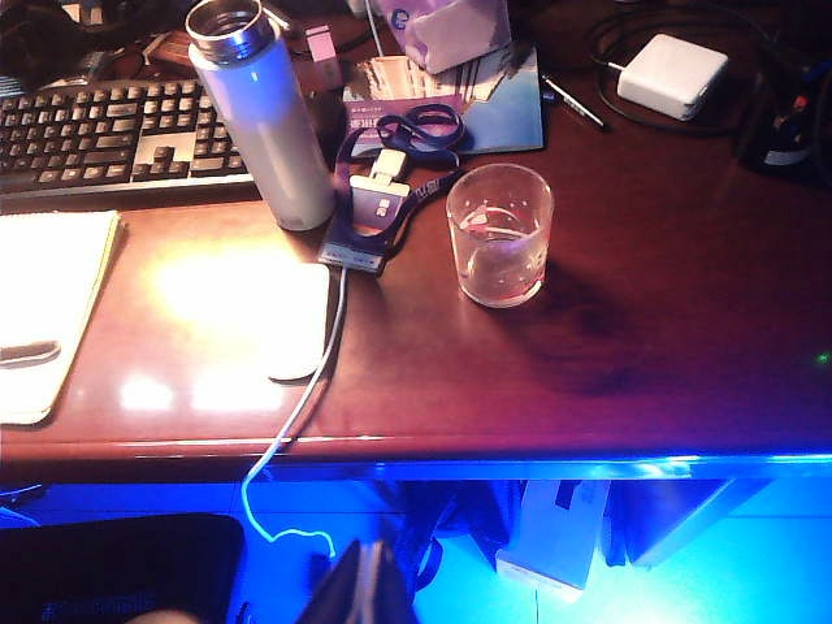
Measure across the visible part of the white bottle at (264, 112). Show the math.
True size ~ 6.5 cm
Edges: (225, 124), (304, 101)
Size in pixels = sqrt((304 - 225)**2 + (124 - 101)**2) = 82 px
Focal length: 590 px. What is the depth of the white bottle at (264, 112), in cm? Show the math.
Depth = focal length * true size / size in pixels = 590 * 6.5 / 82 = 46.8 cm
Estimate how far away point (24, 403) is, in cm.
49.1
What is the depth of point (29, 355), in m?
0.508
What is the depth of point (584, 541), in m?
1.111
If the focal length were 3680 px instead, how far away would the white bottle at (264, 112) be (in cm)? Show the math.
Depth = focal length * true size / size in pixels = 3680 * 6.5 / 82 = 291.7 cm
